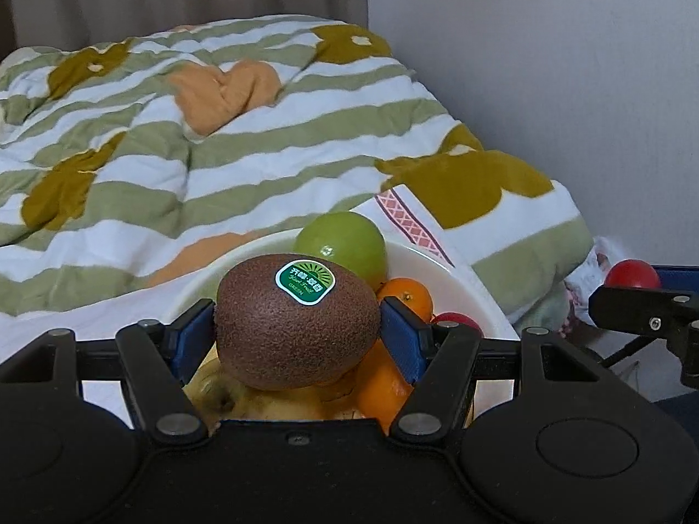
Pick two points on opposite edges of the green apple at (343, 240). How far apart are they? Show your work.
Real span: about 5.0 cm
Endpoints: (308, 223), (388, 263)
Apparent span = sqrt((388 - 308)^2 + (263 - 223)^2) = 89 px
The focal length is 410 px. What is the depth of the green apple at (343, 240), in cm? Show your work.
Depth = focal length * real span / apparent span = 410 * 5.0 / 89 = 23.0 cm
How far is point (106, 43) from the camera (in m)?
1.02
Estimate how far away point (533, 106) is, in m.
0.70
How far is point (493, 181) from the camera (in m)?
0.46
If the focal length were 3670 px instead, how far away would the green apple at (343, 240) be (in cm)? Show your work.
Depth = focal length * real span / apparent span = 3670 * 5.0 / 89 = 206.2 cm
